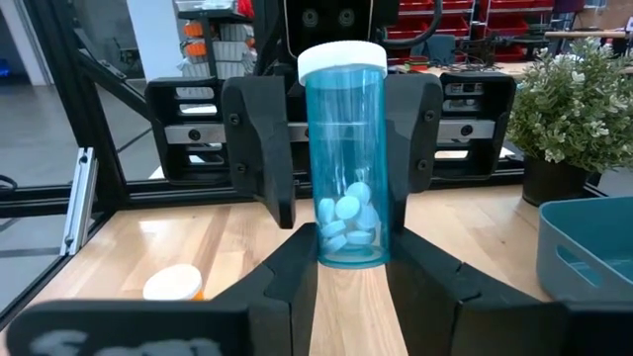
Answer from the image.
1. I need to line up with the blue bottle @ column 341, row 67. How far sideways?
Roughly 0.4 cm left for the blue bottle @ column 341, row 67.
2. Determine, in the wrist camera frame, whether the TCP must shift up or down to point straight at the blue bottle @ column 341, row 67.
Direction: up.
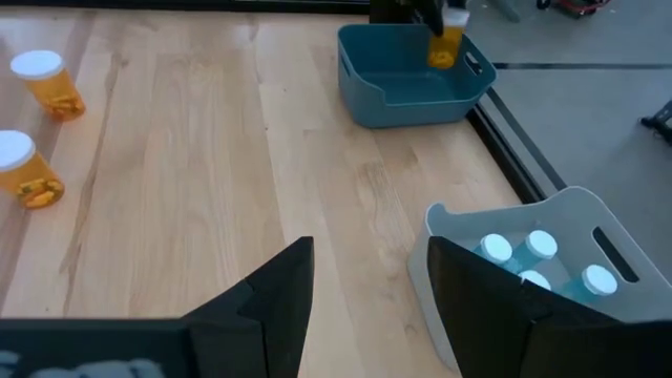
3. I need to line up with the bottle @ column 38, row 67. How far sideways?
Roughly 32.4 cm left for the bottle @ column 38, row 67.
4. Determine, in the wrist camera frame, whether the TCP must shift up or down to point straight at the bottle @ column 38, row 67.
Direction: up.
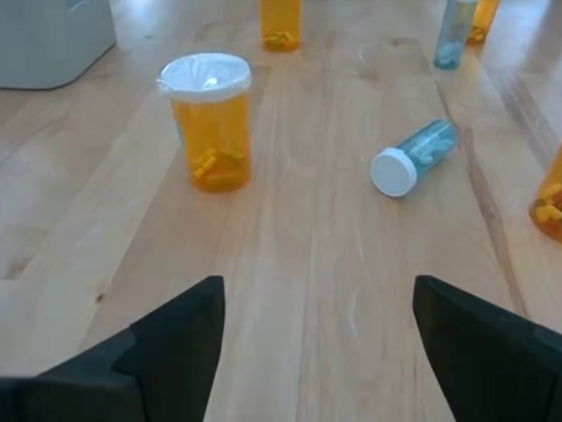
5. I need to line up with the toppled teal bottle @ column 403, row 162. How far sideways?
Roughly 5.3 cm right for the toppled teal bottle @ column 403, row 162.
6. Determine, in the wrist camera frame, whether the TCP must shift up or down to point straight at the toppled teal bottle @ column 403, row 162.
Direction: up.
